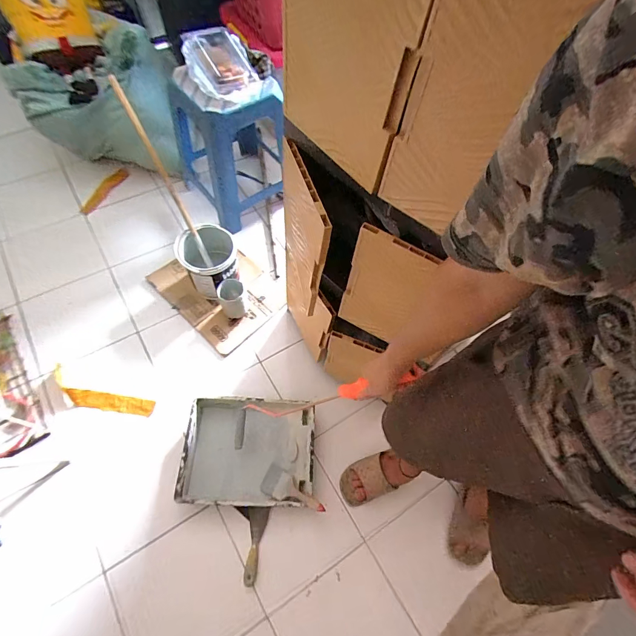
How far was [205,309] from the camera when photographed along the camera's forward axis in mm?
1226

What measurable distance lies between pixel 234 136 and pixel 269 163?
19.7 centimetres

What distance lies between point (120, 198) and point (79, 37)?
0.598m

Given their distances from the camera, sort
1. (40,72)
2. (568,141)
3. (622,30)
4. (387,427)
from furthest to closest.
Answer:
(40,72)
(387,427)
(568,141)
(622,30)

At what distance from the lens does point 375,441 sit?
109.1cm

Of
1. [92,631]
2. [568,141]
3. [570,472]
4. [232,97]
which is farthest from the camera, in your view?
[232,97]

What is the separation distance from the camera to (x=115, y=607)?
34.71 inches

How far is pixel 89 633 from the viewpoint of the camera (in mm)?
857

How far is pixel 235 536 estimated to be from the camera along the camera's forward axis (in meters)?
1.001

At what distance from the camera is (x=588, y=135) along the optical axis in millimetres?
171

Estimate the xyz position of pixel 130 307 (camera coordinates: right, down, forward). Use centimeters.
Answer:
(-62.1, -3.5, 120.5)

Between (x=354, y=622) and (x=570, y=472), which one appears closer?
(x=570, y=472)

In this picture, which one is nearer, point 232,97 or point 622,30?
point 622,30

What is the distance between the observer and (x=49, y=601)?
2.892 feet

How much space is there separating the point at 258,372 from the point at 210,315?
0.830ft

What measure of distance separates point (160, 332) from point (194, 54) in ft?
2.663

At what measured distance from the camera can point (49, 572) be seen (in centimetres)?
89.8

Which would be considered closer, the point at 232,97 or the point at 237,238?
the point at 232,97

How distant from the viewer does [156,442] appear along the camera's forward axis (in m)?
1.051

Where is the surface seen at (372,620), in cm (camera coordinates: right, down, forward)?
(13.1, 73.2, 88.0)

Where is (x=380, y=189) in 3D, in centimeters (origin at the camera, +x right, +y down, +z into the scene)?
(9.6, -19.7, 55.6)

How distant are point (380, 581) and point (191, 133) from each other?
4.919 feet

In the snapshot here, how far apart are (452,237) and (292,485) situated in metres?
0.858
